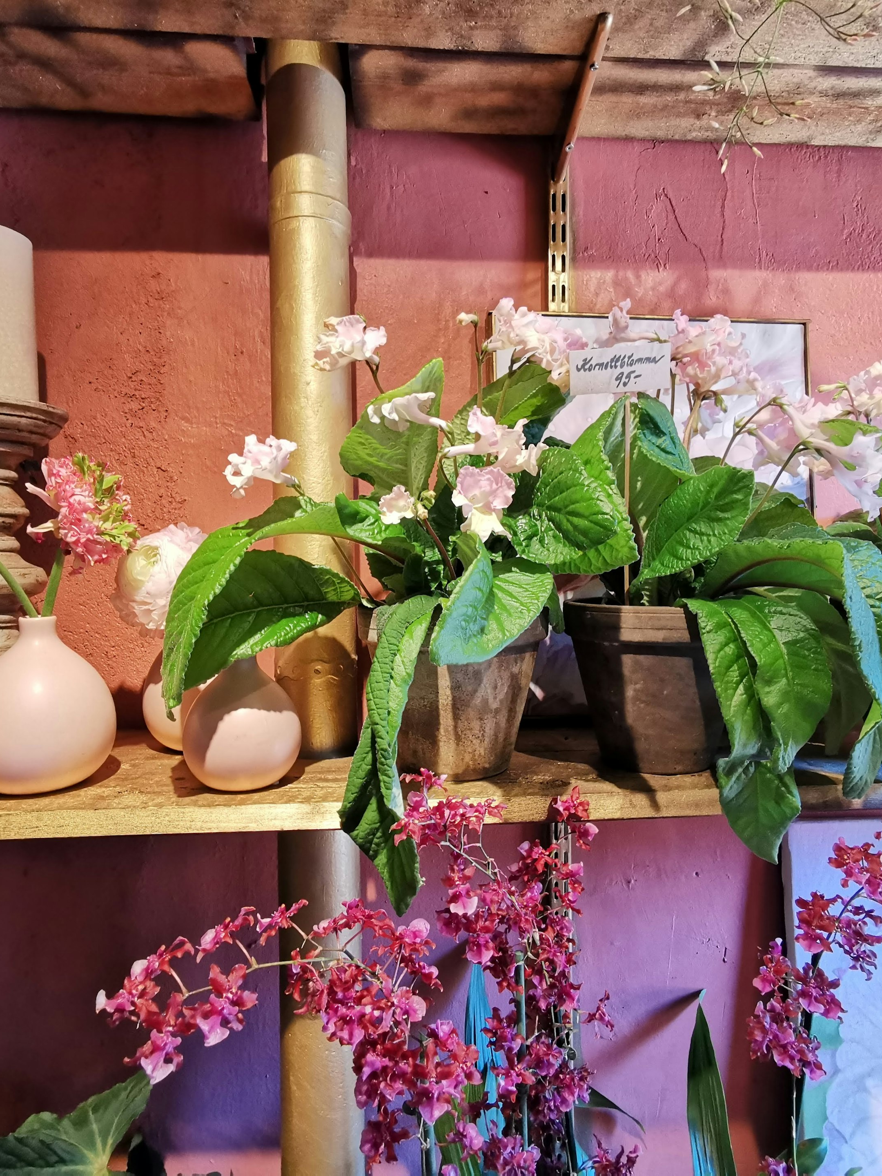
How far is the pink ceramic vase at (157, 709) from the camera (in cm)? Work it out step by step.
Edges: (161, 652), (180, 751)
True size ≈ 11.8 cm
Apparent size = √((180 − 161)² + (751 − 652)²) = 101 px
Focal length ≈ 690 px
Distance = focal length × true size / apparent size = 690 × 11.8 / 101 = 80.6 cm
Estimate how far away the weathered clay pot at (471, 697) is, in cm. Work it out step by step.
Edges: (535, 618), (491, 775)
True size ≈ 15.2 cm
Apparent size = √((535 − 491)² + (775 − 618)²) = 163 px
Distance = focal length × true size / apparent size = 690 × 15.2 / 163 = 64.3 cm
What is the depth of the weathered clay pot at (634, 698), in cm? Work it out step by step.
Edges: (622, 604), (669, 774)
True size ≈ 16.8 cm
Apparent size = √((669 − 622)² + (774 − 604)²) = 176 px
Distance = focal length × true size / apparent size = 690 × 16.8 / 176 = 65.9 cm
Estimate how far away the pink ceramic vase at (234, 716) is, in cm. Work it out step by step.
Edges: (243, 658), (243, 790)
True size ≈ 12.8 cm
Apparent size = 790 − 658 = 132 px
Distance = focal length × true size / apparent size = 690 × 12.8 / 132 = 66.9 cm
